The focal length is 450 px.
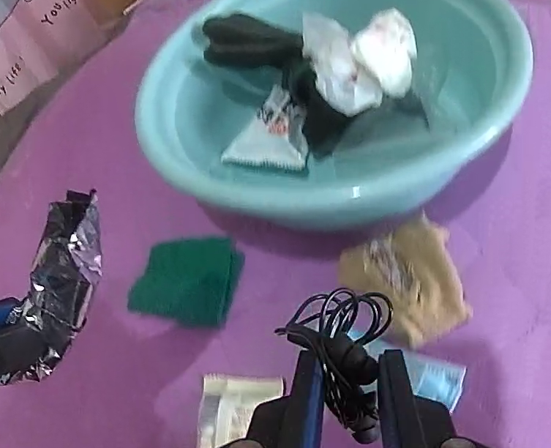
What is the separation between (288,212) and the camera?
218 mm

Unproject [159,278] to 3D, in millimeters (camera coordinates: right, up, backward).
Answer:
(-86, -39, -319)

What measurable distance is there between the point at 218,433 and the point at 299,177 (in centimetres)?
19.3

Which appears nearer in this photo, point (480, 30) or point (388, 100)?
point (480, 30)

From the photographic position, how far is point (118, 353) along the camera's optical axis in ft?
1.02

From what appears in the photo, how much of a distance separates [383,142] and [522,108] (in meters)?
0.12

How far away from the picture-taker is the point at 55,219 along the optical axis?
6.28 inches

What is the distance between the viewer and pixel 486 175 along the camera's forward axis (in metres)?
0.30

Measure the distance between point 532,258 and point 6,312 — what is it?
0.969ft

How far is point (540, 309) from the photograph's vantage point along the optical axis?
0.23 m

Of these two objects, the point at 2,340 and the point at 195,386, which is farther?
the point at 195,386

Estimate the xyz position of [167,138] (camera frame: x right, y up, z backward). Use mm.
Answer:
(-71, 55, -285)

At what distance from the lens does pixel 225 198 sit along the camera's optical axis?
9.04 inches

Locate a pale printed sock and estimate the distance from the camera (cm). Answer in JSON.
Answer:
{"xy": [422, 285], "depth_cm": 23.3}

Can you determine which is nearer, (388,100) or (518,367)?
(518,367)

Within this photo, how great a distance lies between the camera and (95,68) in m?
0.53

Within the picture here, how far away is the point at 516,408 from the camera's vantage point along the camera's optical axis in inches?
8.25

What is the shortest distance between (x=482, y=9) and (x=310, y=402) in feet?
1.00

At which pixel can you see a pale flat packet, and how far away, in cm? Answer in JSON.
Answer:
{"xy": [231, 411], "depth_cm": 25.3}
